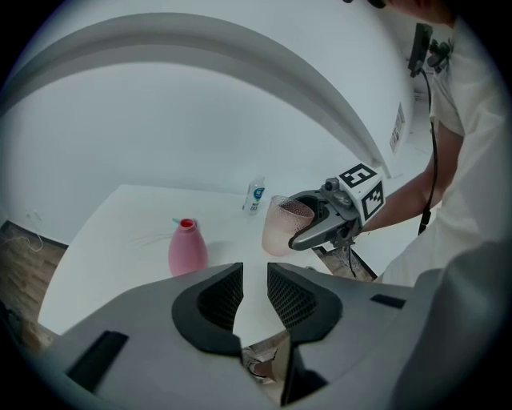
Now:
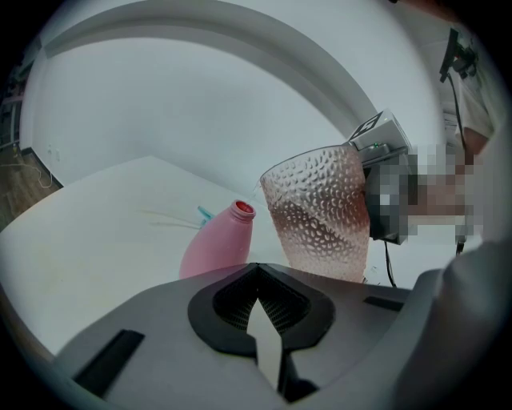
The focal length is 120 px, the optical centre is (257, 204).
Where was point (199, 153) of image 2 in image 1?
[161, 167]
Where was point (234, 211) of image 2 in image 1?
[180, 227]
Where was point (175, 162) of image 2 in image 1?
[144, 182]
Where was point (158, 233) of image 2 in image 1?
[150, 250]
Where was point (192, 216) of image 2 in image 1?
[170, 228]
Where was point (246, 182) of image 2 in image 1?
[212, 179]
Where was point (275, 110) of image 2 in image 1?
[217, 105]
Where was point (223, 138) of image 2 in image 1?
[177, 147]
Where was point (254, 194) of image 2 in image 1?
[222, 186]
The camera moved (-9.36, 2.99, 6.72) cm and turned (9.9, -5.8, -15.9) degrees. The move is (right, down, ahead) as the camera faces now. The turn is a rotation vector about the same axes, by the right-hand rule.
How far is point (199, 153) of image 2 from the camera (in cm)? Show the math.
Match in image 1: (161, 167)
Lens distortion: too large to triangulate
Depth by eye ≈ 49.3 cm
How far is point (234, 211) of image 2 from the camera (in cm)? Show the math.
Match in image 1: (180, 227)
Lens distortion: too large to triangulate
Depth by eye ≈ 11.2 cm
